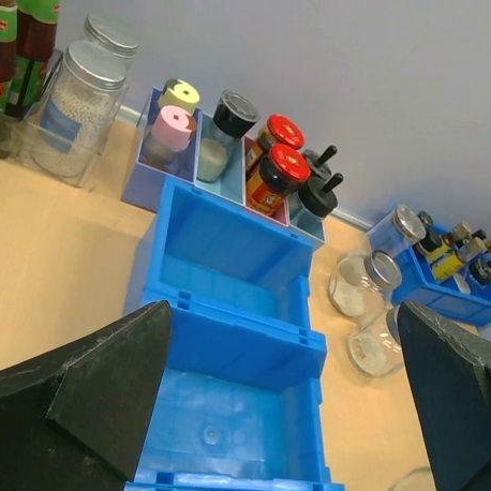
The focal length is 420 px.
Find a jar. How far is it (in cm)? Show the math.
Location: (363, 281)
Edges: (344, 314), (381, 251)
Size in pixels = sqrt((381 - 344)**2 + (314 - 251)**2) = 73 px
Real size ~ 11.8 cm
Distance from the camera = focal length * real size / size in pixels = 420 * 11.8 / 73 = 67.9 cm
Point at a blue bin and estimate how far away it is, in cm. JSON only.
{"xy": [477, 308], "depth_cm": 89.5}
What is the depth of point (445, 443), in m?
0.108
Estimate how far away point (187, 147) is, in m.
0.581
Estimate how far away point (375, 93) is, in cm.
67.9
